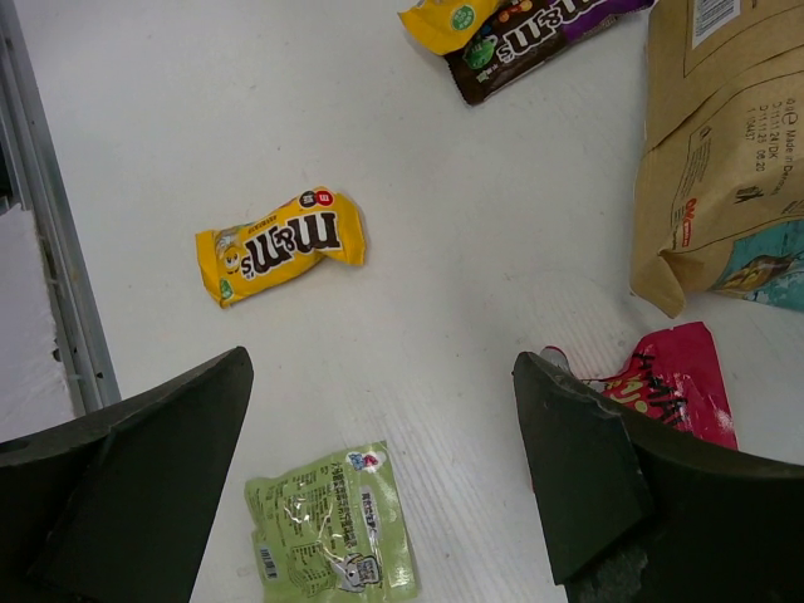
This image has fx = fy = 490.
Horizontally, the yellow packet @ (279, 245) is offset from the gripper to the left.
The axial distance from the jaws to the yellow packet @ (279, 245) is 158 millimeters.
